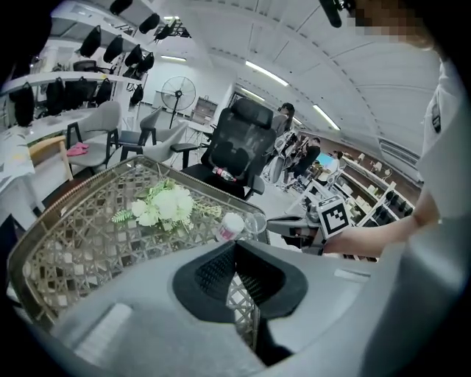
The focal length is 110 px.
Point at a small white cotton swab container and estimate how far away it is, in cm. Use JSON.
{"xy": [229, 227], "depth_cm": 24.7}
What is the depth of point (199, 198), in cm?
39.2
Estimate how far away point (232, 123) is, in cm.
86.6
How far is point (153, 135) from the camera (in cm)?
80.8
